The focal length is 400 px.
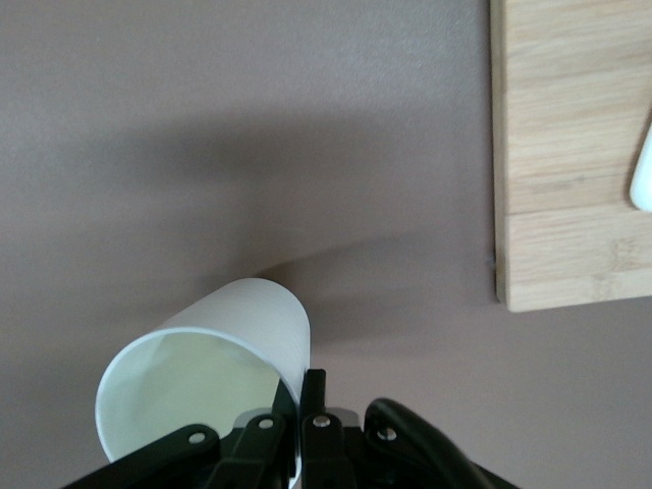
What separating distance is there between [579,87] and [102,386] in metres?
0.22

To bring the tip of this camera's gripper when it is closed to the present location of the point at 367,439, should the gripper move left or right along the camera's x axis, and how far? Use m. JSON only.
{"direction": "right", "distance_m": 0.022}

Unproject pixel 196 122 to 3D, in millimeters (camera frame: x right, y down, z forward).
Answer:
(-64, -60, 191)

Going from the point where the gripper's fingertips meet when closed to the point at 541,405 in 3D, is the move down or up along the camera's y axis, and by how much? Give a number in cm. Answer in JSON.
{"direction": "down", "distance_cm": 4.0}

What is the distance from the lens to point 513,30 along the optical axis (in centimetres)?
16.5

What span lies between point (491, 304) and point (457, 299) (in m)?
0.02

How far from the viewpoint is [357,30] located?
0.582ft

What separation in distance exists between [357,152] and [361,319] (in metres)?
0.09

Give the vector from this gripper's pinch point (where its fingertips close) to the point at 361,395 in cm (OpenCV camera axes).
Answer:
(3.1, 3.3, 7.9)

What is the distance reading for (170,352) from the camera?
0.568 ft

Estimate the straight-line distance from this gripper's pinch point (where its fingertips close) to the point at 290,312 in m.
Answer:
0.04

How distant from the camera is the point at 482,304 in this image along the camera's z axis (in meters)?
0.22

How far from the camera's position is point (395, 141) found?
0.634 feet

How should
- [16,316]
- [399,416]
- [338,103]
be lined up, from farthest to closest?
1. [16,316]
2. [338,103]
3. [399,416]

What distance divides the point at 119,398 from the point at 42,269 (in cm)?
12.0

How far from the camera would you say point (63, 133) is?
19.3cm

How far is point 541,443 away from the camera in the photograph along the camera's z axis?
0.25 m

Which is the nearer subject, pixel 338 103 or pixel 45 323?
pixel 338 103

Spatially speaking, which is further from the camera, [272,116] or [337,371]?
[337,371]

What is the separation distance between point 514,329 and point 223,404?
0.541ft

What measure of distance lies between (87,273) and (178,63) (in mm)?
124

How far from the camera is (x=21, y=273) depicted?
0.713 ft

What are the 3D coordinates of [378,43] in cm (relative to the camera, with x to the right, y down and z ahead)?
(2.3, -9.3, 17.9)

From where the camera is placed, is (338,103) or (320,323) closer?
(338,103)

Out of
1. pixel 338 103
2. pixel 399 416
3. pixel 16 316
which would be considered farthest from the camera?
pixel 16 316

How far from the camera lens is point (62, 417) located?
249 mm

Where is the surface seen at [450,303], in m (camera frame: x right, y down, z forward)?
(0.069, 0.032, 0.222)
